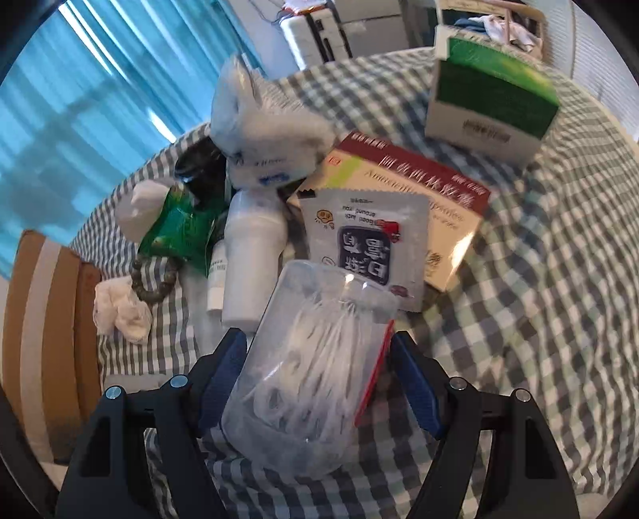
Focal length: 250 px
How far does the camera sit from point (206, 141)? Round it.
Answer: 19 cm.
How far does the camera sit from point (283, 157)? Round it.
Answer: 12 cm.
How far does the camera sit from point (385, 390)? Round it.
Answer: 11 cm.
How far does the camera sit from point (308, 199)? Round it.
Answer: 13 cm.
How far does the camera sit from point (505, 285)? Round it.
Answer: 11 cm.
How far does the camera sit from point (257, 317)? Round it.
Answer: 13 cm.
